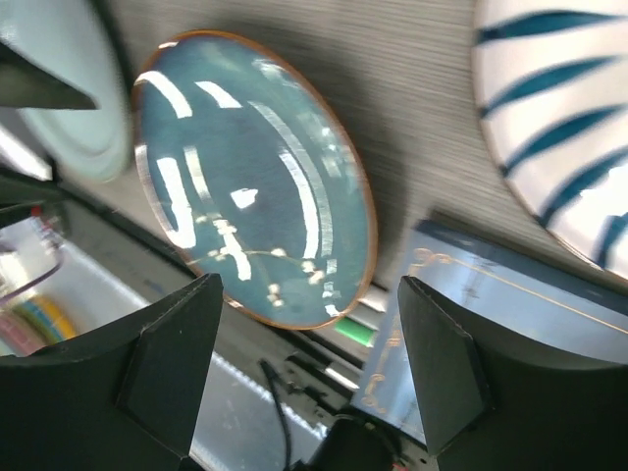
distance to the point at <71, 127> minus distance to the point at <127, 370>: 33.8 cm
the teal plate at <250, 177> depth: 28.5 cm
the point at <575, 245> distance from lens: 16.6 cm
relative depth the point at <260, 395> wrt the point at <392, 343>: 22.5 cm
